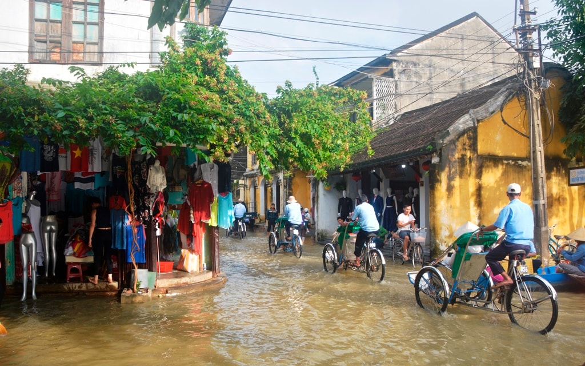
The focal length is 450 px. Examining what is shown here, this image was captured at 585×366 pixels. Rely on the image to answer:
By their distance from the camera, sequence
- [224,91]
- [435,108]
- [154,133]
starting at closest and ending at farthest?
[154,133], [224,91], [435,108]

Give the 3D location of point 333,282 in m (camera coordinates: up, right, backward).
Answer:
(-2.09, 0.86, -9.59)

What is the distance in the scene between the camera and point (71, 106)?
6723 millimetres

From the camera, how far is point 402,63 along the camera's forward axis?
21781 mm

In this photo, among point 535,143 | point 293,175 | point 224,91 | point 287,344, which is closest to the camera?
point 287,344

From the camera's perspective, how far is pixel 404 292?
852 cm

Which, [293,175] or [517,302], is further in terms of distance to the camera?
[293,175]

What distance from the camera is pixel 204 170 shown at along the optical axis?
920cm

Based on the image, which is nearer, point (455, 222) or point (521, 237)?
point (521, 237)

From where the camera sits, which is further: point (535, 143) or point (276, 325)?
point (535, 143)

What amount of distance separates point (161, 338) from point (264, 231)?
20272 millimetres

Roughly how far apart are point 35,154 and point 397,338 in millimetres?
6500

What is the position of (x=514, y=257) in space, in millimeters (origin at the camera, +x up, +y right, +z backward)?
(-957, 2871, -5879)

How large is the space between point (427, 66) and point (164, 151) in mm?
17149

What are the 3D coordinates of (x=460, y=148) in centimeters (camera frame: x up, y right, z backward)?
(90, 437, -1184)

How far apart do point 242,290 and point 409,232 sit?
5.53 m

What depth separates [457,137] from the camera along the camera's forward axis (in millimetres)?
11797

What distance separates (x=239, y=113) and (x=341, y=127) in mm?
3065

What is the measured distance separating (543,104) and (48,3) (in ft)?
44.8

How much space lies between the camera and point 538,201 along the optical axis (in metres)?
10.8

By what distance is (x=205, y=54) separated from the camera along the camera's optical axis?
9000 millimetres

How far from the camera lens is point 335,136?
10188 millimetres

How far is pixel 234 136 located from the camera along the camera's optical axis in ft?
24.9
